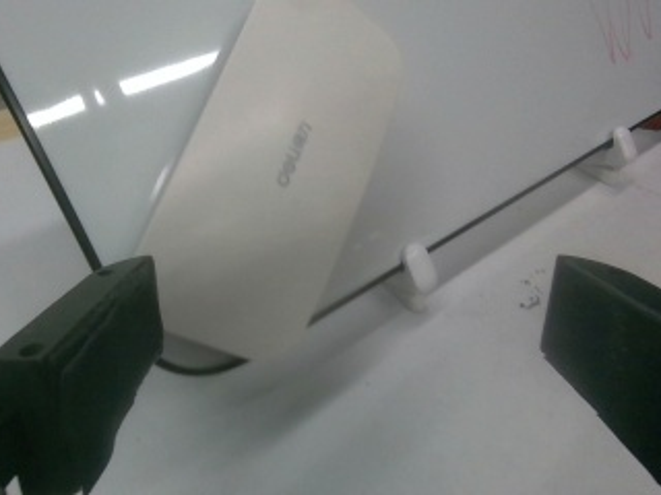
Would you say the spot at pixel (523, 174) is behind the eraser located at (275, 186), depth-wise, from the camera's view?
Yes.
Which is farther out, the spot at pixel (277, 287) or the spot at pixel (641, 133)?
spot at pixel (641, 133)
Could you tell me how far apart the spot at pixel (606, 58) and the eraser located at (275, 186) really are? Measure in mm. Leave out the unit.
239
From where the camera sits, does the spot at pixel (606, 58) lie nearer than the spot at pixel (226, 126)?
No.
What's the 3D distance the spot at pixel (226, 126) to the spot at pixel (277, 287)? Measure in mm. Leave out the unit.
55
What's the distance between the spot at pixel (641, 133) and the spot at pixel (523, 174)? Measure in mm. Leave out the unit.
162
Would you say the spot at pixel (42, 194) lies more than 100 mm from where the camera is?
Yes.
